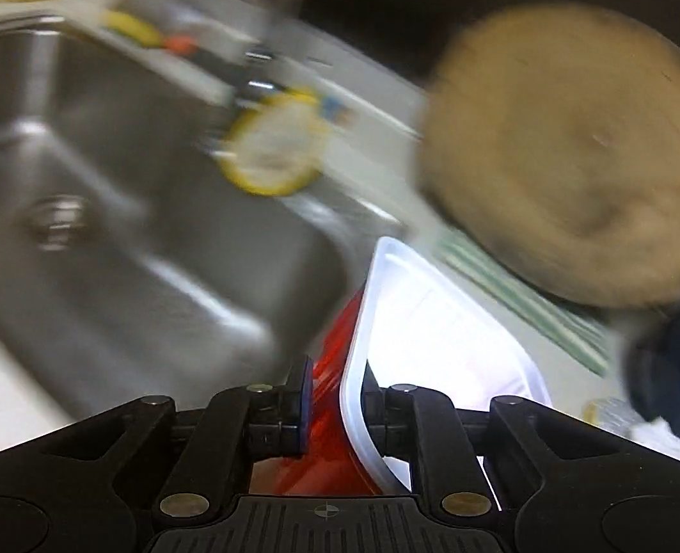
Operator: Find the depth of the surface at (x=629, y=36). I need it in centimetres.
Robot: The depth is 41.3 centimetres.
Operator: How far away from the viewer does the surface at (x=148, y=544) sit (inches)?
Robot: 2.1 inches.
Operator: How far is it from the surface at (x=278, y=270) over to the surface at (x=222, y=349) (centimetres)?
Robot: Somewhere around 11.6 centimetres.
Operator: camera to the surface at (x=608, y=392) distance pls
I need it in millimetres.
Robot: That's 451 millimetres.
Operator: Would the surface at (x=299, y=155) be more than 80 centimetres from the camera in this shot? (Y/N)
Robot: N
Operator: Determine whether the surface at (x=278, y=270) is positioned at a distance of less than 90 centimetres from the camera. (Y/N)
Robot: Y
